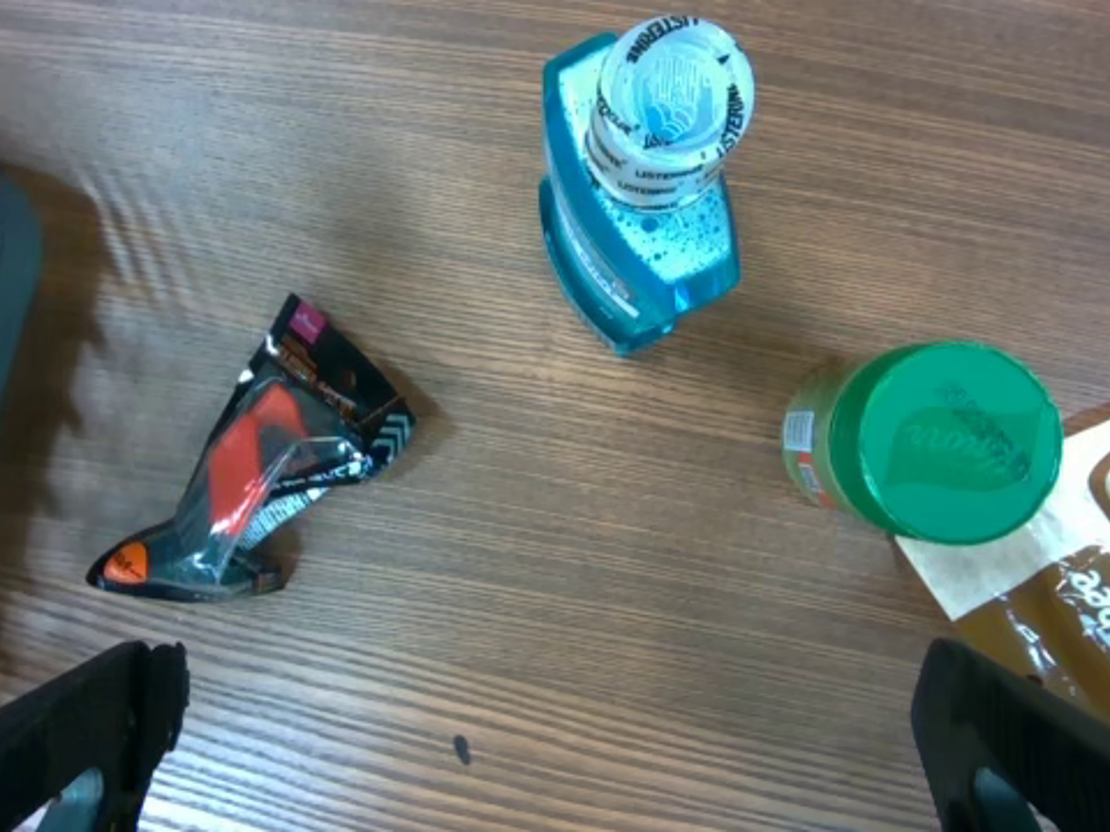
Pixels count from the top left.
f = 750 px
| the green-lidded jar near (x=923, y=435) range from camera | 9.3 inches. |
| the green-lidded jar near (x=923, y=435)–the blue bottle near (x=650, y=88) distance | 5.9 inches. |
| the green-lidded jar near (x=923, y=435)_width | 2.4 inches. |
